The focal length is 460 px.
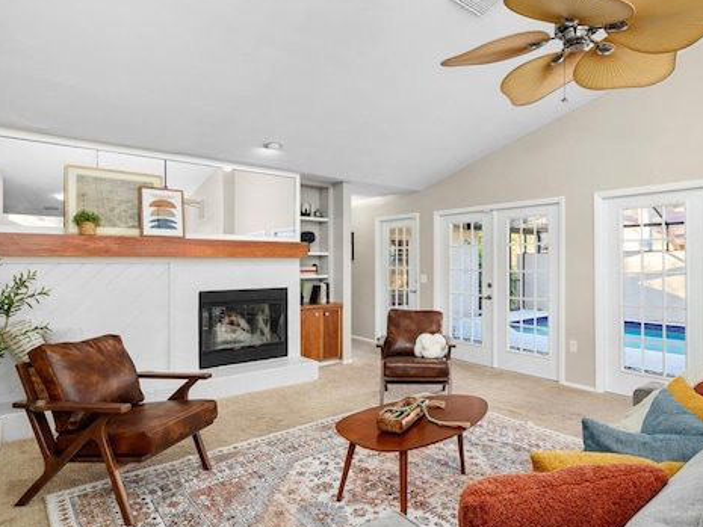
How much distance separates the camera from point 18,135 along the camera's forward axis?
3821mm

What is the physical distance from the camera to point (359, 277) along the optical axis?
7.29 m

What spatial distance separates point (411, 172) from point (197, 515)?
163 inches

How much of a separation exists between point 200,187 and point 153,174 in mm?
427

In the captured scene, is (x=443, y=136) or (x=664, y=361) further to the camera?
(x=443, y=136)

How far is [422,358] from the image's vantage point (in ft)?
12.7

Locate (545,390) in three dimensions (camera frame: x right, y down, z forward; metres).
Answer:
(1.85, 1.21, 4.20)

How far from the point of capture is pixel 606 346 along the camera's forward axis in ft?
13.4

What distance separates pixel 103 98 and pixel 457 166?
358 centimetres

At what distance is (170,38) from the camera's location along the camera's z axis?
9.58ft

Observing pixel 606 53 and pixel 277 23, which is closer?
pixel 606 53

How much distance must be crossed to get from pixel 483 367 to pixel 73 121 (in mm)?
4555

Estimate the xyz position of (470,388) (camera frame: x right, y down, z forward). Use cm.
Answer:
(117, 122, 435)

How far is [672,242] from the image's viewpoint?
3.69m

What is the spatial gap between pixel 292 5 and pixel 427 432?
8.18 ft

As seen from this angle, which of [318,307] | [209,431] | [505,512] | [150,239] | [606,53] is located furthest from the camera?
[318,307]

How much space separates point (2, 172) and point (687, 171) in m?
5.45

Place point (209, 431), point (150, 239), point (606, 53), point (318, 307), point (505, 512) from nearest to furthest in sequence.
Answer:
1. point (505, 512)
2. point (606, 53)
3. point (209, 431)
4. point (150, 239)
5. point (318, 307)

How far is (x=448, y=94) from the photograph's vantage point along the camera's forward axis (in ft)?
12.5

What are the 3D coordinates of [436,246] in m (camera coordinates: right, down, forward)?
(1.12, -0.21, 5.87)

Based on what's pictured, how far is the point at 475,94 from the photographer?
3.87 m

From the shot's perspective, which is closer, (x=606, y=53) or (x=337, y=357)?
(x=606, y=53)

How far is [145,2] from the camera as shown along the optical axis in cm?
263
